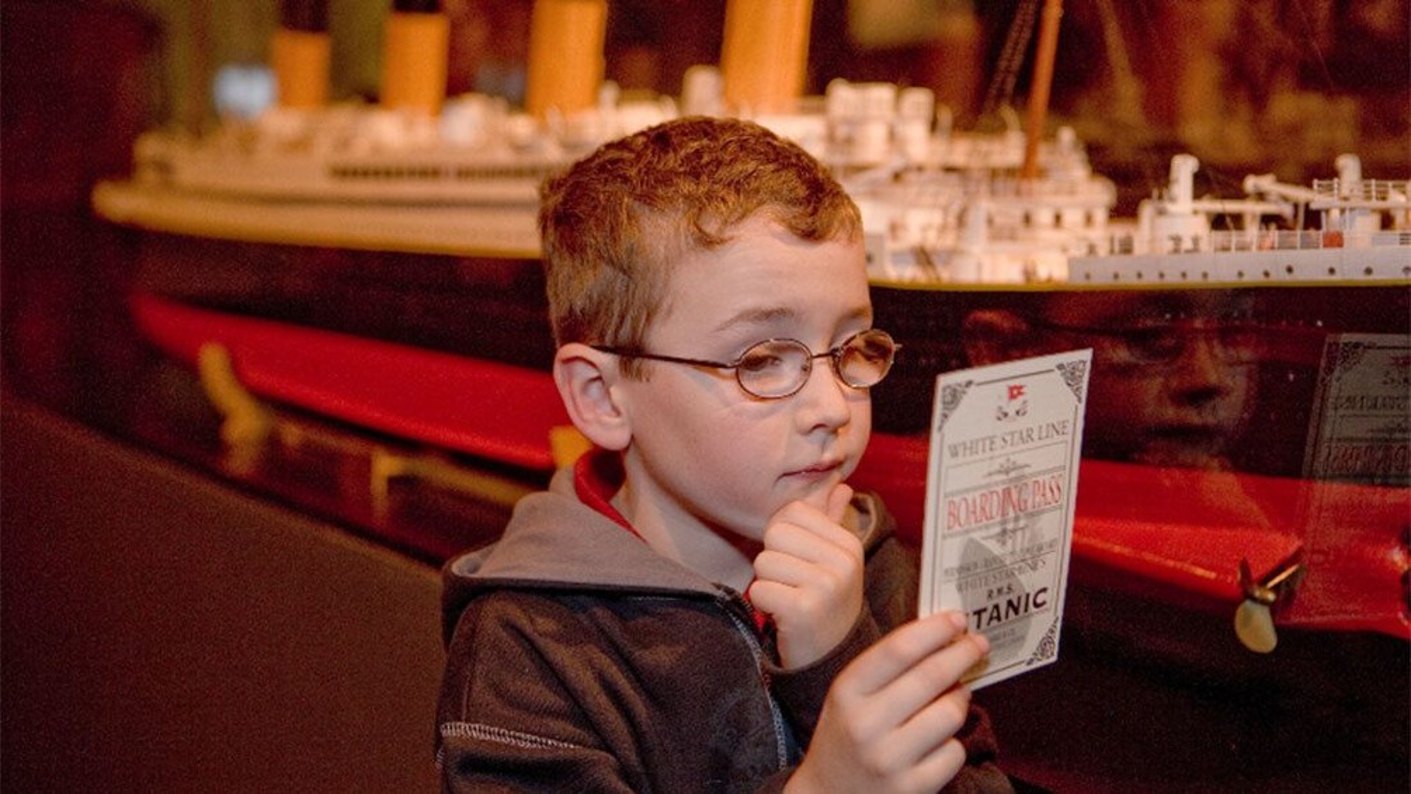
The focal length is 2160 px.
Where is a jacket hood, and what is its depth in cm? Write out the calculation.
Location: (586, 552)
Endpoints: (447, 565), (886, 527)
Size in the image = √((886 - 447)² + (565 - 527)²) = 441 px
Physical size ≈ 21.6 cm
Depth = focal length · physical size / size in the image = 2160 · 21.6 / 441 = 105.8 cm
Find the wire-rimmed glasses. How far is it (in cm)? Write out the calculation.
Location: (793, 361)
Endpoints: (593, 347), (895, 356)
Size in the image = √((895 - 593)² + (356 - 347)²) = 302 px
Physical size ≈ 13.9 cm
Depth = focal length · physical size / size in the image = 2160 · 13.9 / 302 = 99.4 cm
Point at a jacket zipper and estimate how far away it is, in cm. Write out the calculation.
Location: (760, 665)
Endpoints: (729, 588), (788, 765)
Size in the image = √((788 - 729)² + (765 - 588)²) = 187 px
Physical size ≈ 9.0 cm
Depth = focal length · physical size / size in the image = 2160 · 9.0 / 187 = 104.0 cm
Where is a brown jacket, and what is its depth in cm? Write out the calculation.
Location: (635, 664)
Endpoints: (449, 654), (986, 723)
Size in the image = √((986 - 449)² + (723 - 654)²) = 541 px
Physical size ≈ 25.9 cm
Depth = focal length · physical size / size in the image = 2160 · 25.9 / 541 = 103.4 cm
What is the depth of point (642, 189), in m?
1.04
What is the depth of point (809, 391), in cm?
98.3
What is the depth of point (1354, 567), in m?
1.03
